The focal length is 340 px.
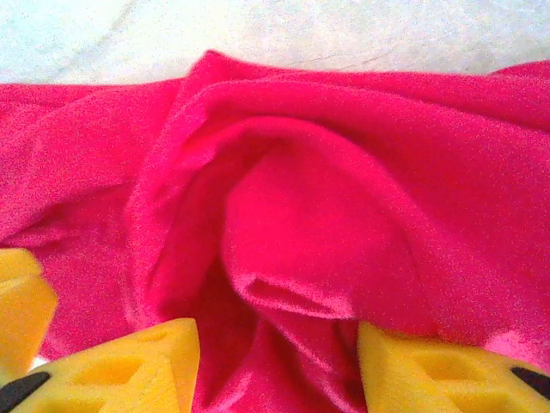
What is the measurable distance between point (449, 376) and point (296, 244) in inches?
1.73

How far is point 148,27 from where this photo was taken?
16.8 cm

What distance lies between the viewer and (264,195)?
0.095 m

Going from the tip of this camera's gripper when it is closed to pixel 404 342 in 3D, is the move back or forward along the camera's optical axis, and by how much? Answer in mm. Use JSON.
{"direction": "back", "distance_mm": 20}

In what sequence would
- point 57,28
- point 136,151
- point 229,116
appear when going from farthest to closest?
point 57,28 > point 136,151 > point 229,116

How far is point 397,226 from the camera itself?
0.079 metres

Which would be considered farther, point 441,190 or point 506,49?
point 506,49

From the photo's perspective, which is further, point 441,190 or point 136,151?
point 136,151

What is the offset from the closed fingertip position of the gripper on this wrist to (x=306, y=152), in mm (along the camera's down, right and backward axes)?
(-50, 8, 0)

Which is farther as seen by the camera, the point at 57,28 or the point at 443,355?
the point at 57,28

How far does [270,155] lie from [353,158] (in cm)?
2.6

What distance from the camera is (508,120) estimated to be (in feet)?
0.273

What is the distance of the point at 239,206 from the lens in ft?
0.316

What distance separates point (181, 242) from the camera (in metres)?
0.111

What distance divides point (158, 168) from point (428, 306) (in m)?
0.082

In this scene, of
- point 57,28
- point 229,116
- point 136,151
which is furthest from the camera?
point 57,28

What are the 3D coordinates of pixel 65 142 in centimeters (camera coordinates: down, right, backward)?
(-3.6, -11.2, -18.3)

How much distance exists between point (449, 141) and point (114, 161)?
0.155 metres

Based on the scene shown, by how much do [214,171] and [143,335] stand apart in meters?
0.052

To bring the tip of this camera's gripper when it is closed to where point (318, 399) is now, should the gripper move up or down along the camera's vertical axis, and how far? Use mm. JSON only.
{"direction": "down", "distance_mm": 22}

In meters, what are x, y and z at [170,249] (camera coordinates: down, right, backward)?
(0.014, -0.033, -0.110)

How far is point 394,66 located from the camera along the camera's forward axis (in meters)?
0.124

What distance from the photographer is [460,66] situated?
11.5 cm

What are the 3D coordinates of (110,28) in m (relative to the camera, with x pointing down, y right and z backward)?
(-0.096, -0.086, -0.179)

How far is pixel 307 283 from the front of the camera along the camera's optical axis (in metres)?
0.082

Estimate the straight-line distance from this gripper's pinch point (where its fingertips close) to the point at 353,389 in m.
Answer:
0.027

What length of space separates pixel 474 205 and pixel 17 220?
0.239m
